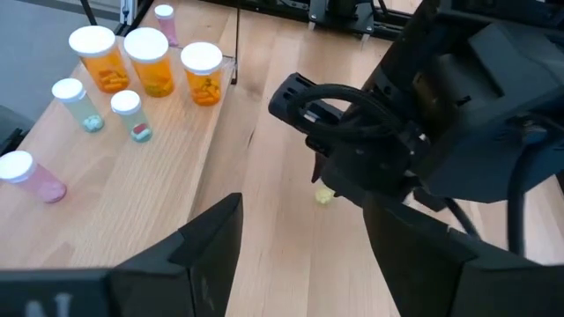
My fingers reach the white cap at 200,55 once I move 4.1 inches to the left, 1.9 inches up and 9.6 inches forward.
